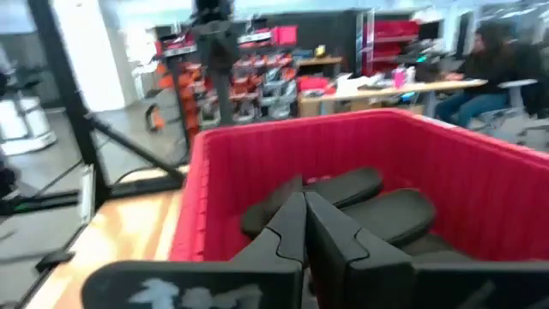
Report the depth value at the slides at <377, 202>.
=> Roughly 0.42 m.
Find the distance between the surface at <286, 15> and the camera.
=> Looks like 4.52 m.
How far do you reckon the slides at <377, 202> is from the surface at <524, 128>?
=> About 3.95 m, straight-line.
